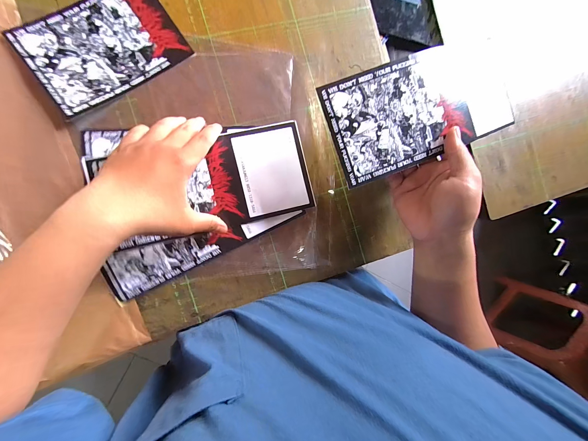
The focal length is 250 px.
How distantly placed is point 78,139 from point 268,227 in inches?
8.62

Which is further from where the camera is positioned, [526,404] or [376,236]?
[376,236]

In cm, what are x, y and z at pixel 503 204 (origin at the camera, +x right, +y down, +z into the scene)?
(28.7, -2.2, 34.5)

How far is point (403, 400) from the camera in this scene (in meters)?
0.147

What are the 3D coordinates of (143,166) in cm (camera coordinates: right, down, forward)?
(-11.9, -4.2, 19.8)

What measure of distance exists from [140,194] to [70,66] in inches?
7.58

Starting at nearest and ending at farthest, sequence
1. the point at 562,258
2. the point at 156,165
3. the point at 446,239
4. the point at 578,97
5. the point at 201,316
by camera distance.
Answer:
the point at 156,165, the point at 446,239, the point at 201,316, the point at 578,97, the point at 562,258

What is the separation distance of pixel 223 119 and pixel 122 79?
111mm

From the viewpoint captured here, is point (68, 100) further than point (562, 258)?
No

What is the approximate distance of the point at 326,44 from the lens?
308mm

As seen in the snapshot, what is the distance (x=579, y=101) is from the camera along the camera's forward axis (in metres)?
0.374

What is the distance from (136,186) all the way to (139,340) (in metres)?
0.179

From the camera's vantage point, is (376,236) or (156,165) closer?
(156,165)

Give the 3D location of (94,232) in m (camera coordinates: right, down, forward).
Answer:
(-0.136, 0.008, 0.172)

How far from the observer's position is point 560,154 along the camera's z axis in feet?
1.232

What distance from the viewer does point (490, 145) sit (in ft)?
1.113

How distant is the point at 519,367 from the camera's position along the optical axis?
232 millimetres

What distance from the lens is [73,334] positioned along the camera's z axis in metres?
0.262

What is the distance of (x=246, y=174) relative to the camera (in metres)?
0.285

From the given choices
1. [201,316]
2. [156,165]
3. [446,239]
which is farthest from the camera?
[201,316]

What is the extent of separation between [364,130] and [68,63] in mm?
308

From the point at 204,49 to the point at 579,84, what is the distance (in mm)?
559

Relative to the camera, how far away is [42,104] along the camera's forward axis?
25.6cm
